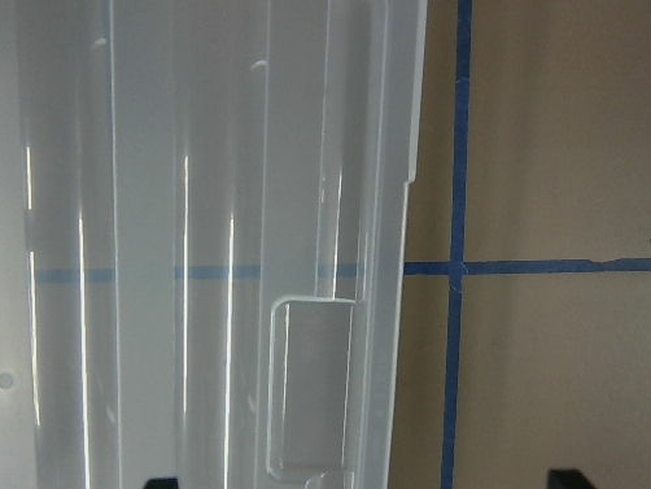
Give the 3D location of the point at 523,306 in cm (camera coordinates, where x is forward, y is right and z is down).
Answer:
(46.3, 15.3, 4.8)

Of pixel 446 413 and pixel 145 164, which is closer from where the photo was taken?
pixel 145 164

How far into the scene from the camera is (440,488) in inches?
19.02

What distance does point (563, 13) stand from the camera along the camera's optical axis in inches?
16.95

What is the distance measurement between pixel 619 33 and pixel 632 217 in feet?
0.442

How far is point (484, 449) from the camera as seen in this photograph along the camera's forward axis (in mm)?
480

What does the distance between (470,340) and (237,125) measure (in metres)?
0.239

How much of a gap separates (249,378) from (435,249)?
17.2 centimetres

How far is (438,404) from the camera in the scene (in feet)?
1.547

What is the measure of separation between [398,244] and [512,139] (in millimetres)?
229

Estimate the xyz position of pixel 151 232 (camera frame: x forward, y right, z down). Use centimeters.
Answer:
(43.4, -12.6, -0.8)

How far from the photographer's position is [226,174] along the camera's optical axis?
1.416ft

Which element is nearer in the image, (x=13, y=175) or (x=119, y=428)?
(x=13, y=175)

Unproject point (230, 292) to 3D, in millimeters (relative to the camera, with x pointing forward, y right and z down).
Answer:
(445, -71, 36)

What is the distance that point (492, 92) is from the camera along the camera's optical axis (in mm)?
436

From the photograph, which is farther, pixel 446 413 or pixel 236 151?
pixel 446 413

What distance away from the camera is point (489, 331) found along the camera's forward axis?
46.5 centimetres

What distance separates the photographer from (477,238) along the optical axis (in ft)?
1.484

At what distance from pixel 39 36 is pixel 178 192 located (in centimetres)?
13.7

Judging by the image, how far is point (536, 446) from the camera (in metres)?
0.483

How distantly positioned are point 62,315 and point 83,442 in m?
0.102
